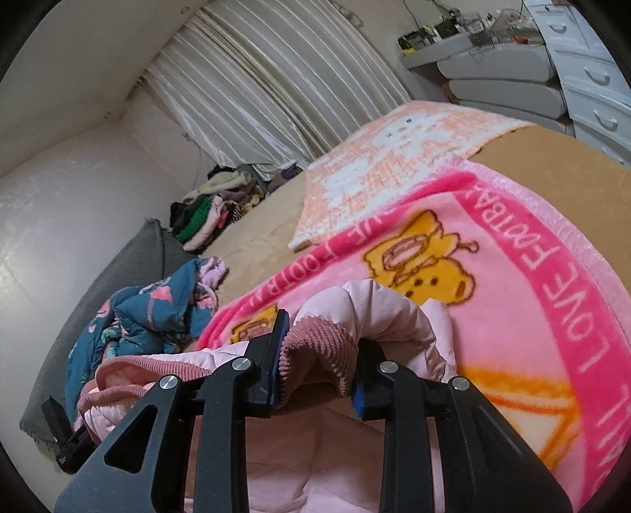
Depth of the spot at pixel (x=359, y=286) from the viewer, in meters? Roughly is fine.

0.10 meters.

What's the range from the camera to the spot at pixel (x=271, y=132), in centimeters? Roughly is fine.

225 centimeters.

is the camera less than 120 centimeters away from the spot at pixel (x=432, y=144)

Yes.

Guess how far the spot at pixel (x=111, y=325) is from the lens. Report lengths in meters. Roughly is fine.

0.78 meters.

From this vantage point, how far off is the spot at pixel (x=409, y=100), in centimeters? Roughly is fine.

191 centimeters.

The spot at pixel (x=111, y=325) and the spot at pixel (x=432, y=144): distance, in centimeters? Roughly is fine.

143 centimeters.

